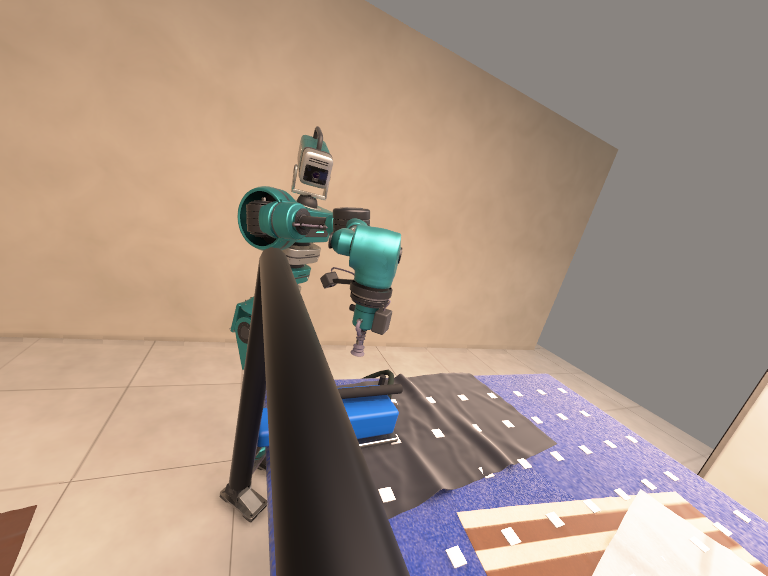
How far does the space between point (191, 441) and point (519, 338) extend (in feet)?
11.771

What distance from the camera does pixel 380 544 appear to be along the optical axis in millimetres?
80

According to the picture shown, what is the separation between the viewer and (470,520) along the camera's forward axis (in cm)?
50.7

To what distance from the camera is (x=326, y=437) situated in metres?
0.110

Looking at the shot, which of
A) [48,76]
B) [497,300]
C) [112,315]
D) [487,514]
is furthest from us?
[497,300]

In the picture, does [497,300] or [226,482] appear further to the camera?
[497,300]

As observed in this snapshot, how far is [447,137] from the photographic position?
2497 mm

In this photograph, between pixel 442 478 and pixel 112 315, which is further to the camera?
pixel 112 315

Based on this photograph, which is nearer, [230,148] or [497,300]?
[230,148]

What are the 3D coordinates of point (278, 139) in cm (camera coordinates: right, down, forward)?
(-73.5, -103.4, 202.9)

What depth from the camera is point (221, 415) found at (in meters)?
1.656

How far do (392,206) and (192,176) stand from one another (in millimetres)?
1461

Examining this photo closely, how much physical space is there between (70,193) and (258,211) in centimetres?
179.2

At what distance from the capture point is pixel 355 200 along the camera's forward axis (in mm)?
2376

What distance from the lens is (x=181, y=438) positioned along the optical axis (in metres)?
1.460

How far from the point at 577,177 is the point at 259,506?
3.969 metres

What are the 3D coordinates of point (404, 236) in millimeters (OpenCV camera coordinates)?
(187, -470, 2656)

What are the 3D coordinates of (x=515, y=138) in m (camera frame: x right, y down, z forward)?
(1.245, -1.416, 2.759)

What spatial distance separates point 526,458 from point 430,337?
8.251ft

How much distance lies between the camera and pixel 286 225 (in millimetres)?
773

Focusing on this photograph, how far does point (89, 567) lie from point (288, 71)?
2.554 metres

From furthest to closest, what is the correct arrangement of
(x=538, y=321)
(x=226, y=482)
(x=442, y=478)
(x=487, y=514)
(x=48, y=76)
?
(x=538, y=321) → (x=48, y=76) → (x=226, y=482) → (x=442, y=478) → (x=487, y=514)

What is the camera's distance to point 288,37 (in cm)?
186.4
